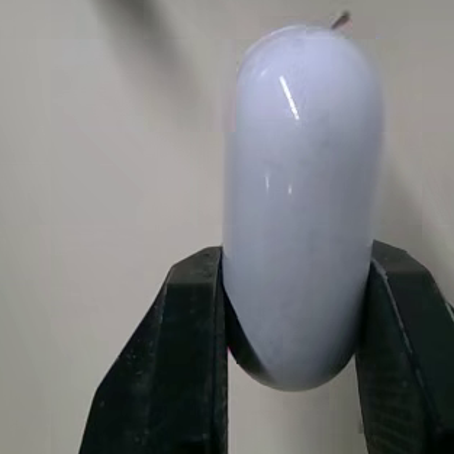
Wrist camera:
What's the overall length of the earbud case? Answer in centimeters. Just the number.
4.9
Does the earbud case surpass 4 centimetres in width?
no
